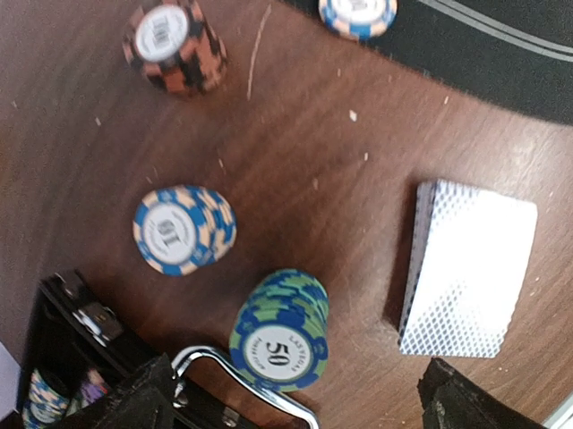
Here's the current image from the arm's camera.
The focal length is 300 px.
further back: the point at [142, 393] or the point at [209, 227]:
point at [209, 227]
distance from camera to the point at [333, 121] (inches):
5.6
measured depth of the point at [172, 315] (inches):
6.6
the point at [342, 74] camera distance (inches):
5.5
